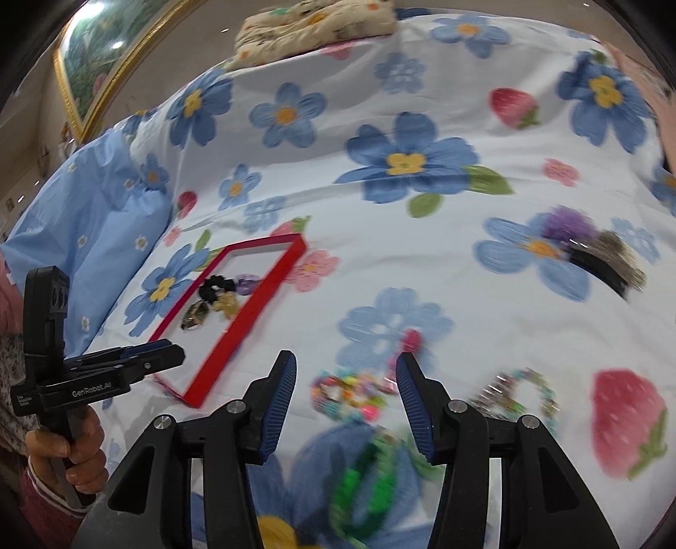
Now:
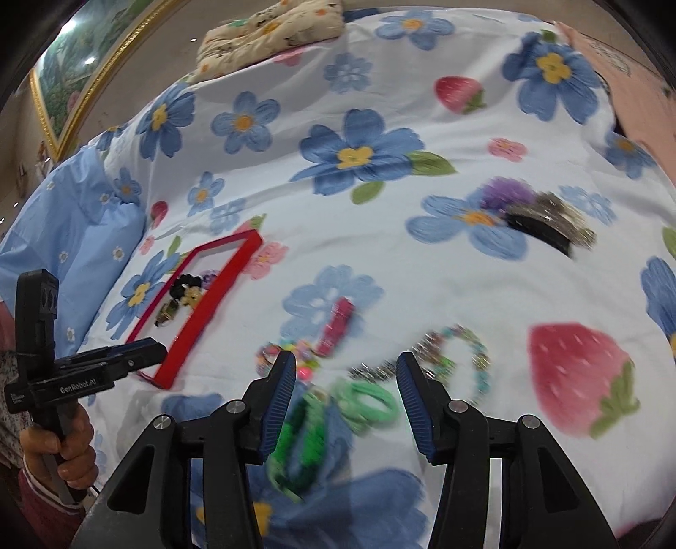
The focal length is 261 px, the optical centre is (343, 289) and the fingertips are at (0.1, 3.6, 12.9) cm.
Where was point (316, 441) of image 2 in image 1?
[386, 488]
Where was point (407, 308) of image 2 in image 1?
[478, 345]
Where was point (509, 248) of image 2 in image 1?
[574, 287]
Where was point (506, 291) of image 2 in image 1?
[573, 334]
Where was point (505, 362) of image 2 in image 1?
[571, 409]
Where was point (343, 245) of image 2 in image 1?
[404, 265]
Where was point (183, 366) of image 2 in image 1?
[217, 384]
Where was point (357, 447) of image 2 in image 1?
[427, 493]
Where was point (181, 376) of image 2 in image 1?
[213, 395]
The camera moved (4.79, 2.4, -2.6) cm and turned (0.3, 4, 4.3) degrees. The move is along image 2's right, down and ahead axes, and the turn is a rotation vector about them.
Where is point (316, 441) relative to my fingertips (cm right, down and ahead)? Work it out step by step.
In image 1: (386, 488)
Lens distortion: too large to triangulate
Depth by eye ≈ 16.0 cm
Right of the camera ≈ -1.9 cm
Down from the camera ≈ 10.6 cm
Offset = (right, down, depth) − fingertips = (-1.9, 10.6, 16.0) − (0.1, 3.6, 12.9) = (-2.0, 7.0, 3.1) cm
Between the fingers? no
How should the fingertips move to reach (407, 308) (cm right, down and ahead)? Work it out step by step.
In image 1: (478, 345)
Lens distortion: too large to triangulate
Depth by eye ≈ 23.4 cm
Right of the camera = (x − centre x) × depth ÷ focal length = (407 − 343) × 23.4 ÷ 261 = 5.7 cm
Down from the camera = (y − centre y) × depth ÷ focal length = (308 − 289) × 23.4 ÷ 261 = 1.7 cm
Offset = (right, down, depth) − fingertips = (5.7, 1.7, 23.4) − (0.1, 3.6, 12.9) = (5.6, -1.9, 10.5) cm
Between the fingers? no
